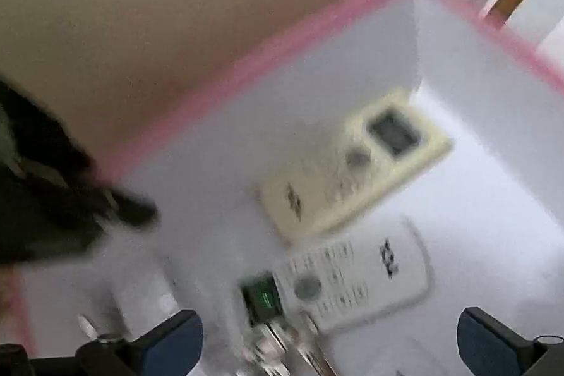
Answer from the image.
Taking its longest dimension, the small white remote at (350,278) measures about 11cm.
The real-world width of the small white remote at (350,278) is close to 5cm.
